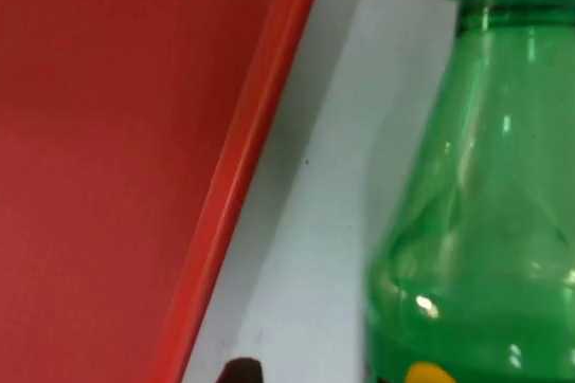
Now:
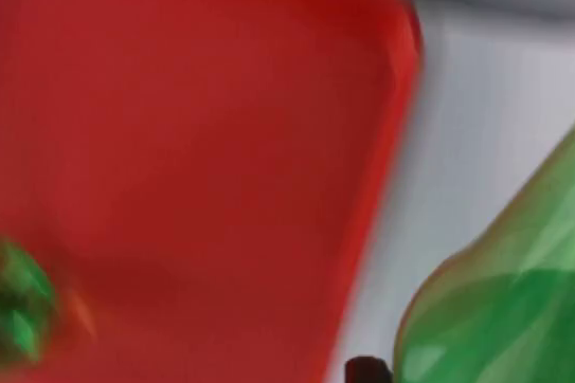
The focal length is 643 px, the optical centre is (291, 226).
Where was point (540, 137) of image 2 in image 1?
out of view
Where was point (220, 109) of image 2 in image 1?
out of view
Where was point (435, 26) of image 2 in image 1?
out of view
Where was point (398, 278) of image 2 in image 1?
out of view
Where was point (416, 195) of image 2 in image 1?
out of view
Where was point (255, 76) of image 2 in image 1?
out of view
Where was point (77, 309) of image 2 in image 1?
out of view
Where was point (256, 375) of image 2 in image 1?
[177, 113]
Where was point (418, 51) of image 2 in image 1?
out of view
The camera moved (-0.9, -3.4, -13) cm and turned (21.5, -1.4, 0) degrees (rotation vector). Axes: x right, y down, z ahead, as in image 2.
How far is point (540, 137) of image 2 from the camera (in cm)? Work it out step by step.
In image 1: out of view, so can't triangulate
Estimated depth ≈ 30.1 cm
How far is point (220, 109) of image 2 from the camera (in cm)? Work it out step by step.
In image 1: out of view, so can't triangulate
Estimated depth ≈ 31.4 cm
